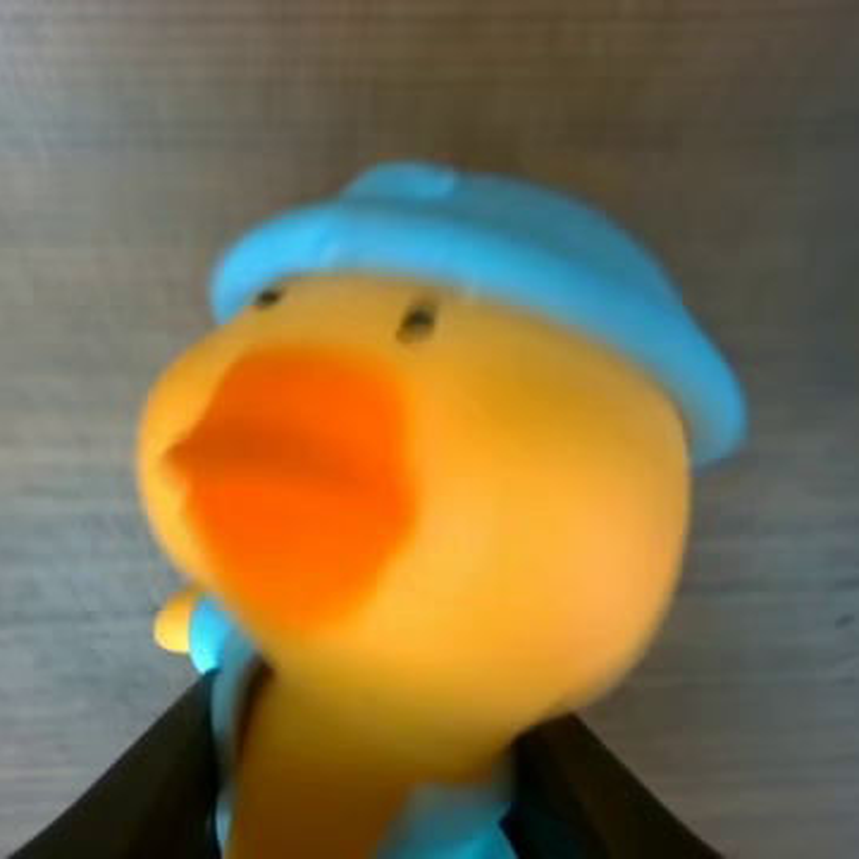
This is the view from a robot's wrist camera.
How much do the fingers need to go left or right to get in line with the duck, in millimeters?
Right by 12 mm.
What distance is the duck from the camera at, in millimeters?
73 mm.
